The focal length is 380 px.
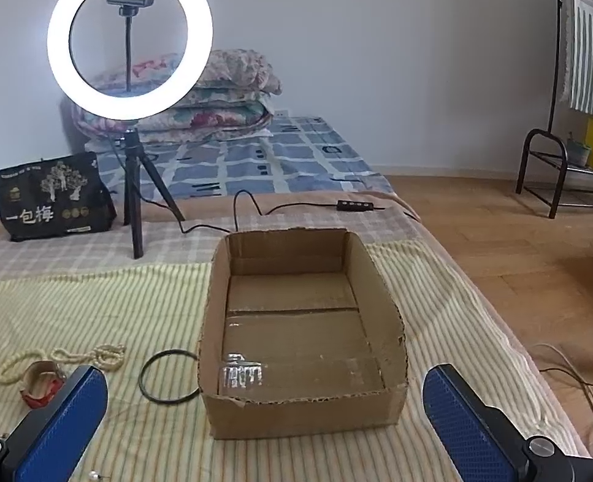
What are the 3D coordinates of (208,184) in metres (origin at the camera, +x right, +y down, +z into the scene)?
(-0.207, -0.134, 0.872)

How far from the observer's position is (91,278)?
1.594 feet

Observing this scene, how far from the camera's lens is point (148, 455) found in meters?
0.259

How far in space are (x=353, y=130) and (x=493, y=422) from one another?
1.858 meters

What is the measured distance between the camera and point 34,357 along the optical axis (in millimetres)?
343

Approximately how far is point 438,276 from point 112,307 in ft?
1.433

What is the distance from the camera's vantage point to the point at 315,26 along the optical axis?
1551mm

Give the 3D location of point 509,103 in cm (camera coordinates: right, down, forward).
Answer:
(120.8, -77.3, 178.0)

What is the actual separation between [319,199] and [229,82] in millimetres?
665

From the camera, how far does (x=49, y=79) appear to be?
1.000m

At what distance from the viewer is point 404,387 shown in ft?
0.857

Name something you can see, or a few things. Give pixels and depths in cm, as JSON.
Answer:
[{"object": "box", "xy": [304, 411], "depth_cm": 25.7}]

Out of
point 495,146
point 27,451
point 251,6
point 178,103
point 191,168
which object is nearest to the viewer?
point 27,451

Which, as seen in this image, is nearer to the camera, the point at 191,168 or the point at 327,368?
the point at 327,368

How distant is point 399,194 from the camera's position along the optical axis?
1.706m

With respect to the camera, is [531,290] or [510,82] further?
[510,82]

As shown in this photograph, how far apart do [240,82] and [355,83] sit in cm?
75.4

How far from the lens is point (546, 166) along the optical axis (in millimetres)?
1881
